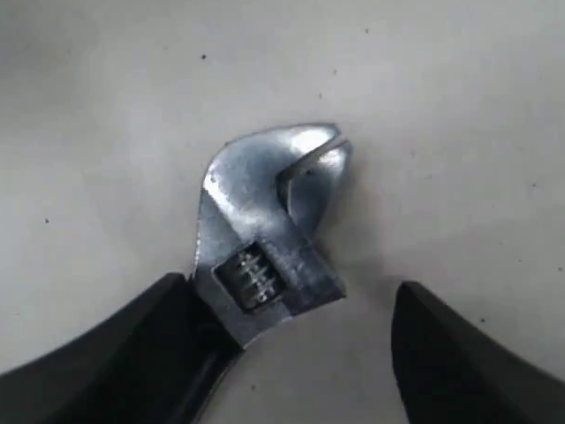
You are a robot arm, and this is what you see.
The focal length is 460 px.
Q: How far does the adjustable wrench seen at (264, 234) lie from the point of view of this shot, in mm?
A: 115 mm
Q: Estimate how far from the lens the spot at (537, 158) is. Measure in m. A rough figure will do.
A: 0.13 m
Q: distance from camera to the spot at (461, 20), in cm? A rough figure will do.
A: 12 cm
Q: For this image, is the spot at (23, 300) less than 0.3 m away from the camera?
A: yes
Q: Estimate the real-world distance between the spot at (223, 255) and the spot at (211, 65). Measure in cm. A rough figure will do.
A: 5 cm
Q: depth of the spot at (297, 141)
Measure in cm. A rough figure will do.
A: 12 cm
